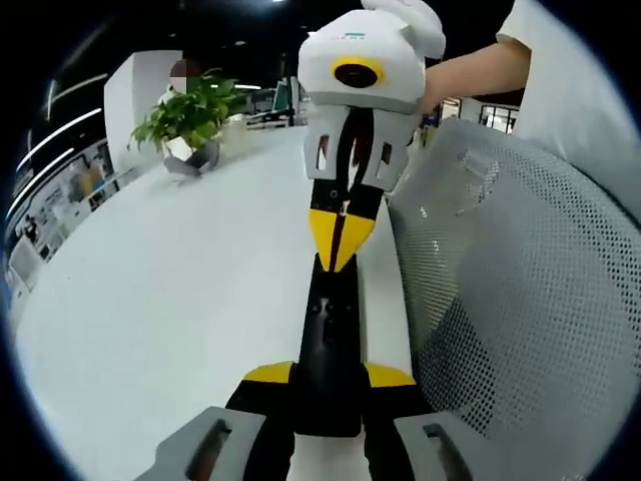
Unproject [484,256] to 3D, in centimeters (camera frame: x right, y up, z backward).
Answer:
(12.0, 0.1, -13.5)

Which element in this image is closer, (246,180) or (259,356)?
(259,356)

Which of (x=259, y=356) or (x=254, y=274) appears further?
(x=254, y=274)

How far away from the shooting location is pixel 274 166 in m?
0.455

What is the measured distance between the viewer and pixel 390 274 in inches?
7.49

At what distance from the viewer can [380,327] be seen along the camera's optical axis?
0.148 meters

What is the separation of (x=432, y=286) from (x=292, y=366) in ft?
0.450

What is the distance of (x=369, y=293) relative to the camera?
174 millimetres

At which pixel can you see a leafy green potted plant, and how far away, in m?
(190, 115), 0.388 m

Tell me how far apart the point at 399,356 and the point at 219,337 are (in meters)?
0.133

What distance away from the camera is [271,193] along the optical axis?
1.087 feet

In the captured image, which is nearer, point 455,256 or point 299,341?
point 299,341

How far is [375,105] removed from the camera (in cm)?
11.3

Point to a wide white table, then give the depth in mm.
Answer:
(181, 292), 171 mm

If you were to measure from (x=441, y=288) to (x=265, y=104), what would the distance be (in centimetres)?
665.9

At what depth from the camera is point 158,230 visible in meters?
0.260

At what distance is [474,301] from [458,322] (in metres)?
0.020

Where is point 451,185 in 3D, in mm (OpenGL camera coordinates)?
(127, 75, -189)

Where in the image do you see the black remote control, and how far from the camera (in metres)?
[331,342], 0.119 metres

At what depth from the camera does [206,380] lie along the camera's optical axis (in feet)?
0.364
